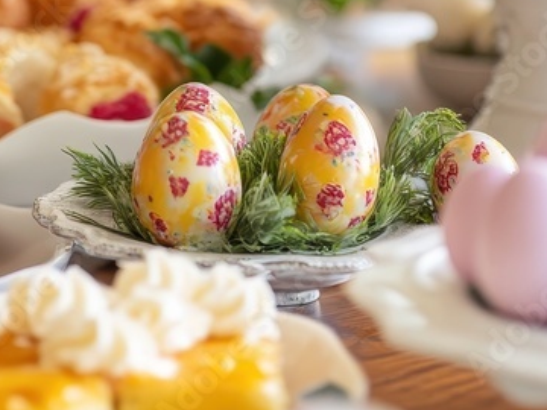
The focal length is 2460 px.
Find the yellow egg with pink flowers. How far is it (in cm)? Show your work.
Location: (186, 181)
Endpoints: (183, 111), (189, 248)
Apparent span = sqrt((189 - 183)**2 + (248 - 111)**2) = 137 px
Actual span ~ 5.3 cm
Depth = focal length * actual span / apparent span = 2460 * 5.3 / 137 = 95.2 cm
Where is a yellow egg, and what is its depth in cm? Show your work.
Location: (333, 166)
Endpoints: (333, 96), (333, 234)
Apparent span = 234 - 96 = 138 px
Actual span ~ 5.3 cm
Depth = focal length * actual span / apparent span = 2460 * 5.3 / 138 = 94.5 cm
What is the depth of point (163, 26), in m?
1.268
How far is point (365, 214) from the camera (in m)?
0.956
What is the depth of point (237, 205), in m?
0.954
